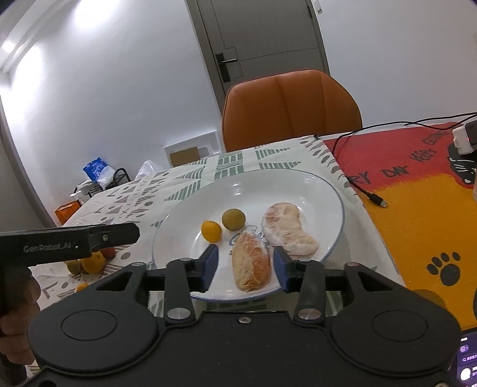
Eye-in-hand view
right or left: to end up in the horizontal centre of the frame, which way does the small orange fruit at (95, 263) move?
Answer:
Right.
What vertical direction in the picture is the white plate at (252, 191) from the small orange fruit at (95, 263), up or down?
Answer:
Up.
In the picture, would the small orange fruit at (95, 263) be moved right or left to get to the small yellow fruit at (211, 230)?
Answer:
Right.
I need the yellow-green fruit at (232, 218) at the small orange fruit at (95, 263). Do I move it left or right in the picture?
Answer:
Left.
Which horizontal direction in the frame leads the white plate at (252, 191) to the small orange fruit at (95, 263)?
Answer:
Left.
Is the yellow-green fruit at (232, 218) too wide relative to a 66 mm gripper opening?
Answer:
No.
